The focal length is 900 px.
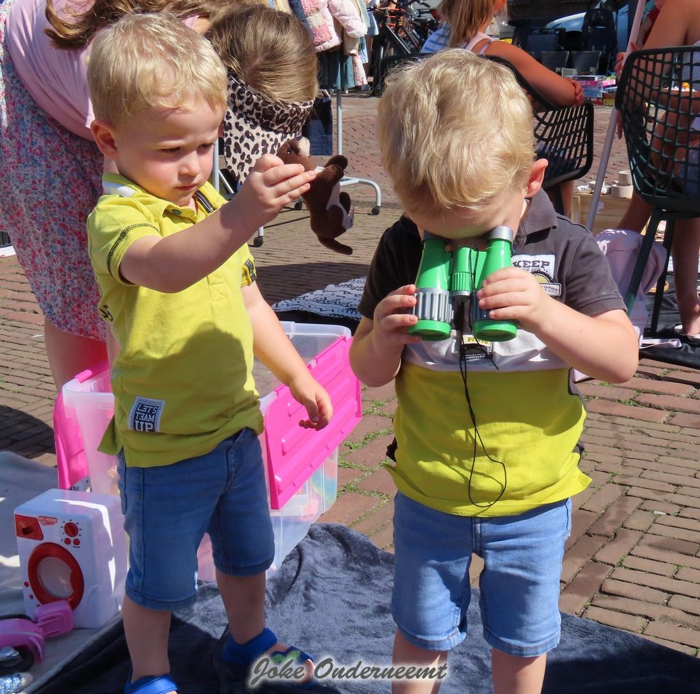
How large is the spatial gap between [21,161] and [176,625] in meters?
1.48

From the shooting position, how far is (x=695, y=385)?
13.6 ft

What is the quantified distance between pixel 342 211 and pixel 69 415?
3.30 feet

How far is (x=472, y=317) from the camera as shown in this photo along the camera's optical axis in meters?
1.52

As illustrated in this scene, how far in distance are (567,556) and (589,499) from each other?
1.32 ft

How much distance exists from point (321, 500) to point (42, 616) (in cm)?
100

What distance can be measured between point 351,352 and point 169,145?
0.58 metres

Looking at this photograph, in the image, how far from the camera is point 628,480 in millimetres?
3252

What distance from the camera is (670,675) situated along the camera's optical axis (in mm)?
2223

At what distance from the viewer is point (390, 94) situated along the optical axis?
1.61 m

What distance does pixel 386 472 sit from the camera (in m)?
3.39

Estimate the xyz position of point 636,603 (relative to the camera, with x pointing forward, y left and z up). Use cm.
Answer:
(254, -81, -73)

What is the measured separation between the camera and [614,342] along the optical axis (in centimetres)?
166

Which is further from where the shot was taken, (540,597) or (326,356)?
(326,356)

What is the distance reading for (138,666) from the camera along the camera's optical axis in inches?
82.7

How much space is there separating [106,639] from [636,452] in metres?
2.10

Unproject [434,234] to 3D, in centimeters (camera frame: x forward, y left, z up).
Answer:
(162, -15, 20)

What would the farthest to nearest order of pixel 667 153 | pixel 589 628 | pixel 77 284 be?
pixel 667 153, pixel 77 284, pixel 589 628

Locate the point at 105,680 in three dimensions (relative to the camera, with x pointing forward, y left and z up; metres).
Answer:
(2.33, 0.64, -0.86)

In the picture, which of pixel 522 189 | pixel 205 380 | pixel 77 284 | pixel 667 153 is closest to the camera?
pixel 522 189

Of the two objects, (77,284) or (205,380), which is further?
(77,284)

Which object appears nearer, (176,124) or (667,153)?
(176,124)

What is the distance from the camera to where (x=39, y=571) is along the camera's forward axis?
98.4 inches
